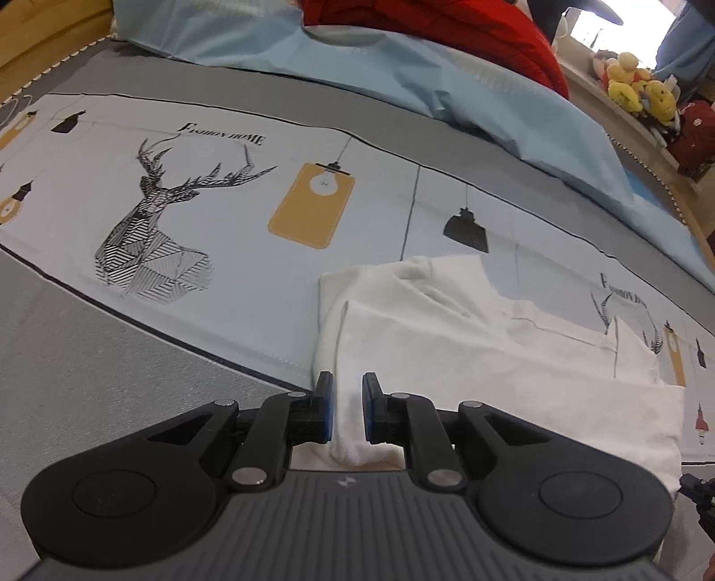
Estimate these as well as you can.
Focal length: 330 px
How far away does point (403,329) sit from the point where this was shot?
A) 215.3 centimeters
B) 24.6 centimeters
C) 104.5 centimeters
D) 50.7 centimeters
B

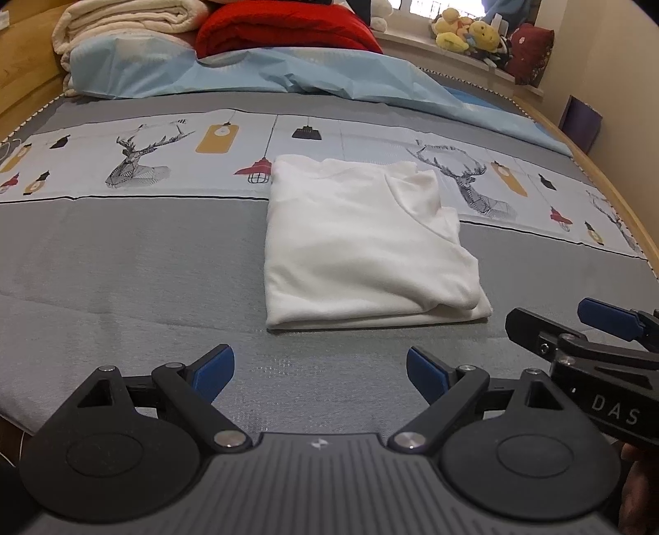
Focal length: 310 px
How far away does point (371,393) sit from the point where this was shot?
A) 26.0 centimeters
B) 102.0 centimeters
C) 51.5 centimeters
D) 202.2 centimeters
A

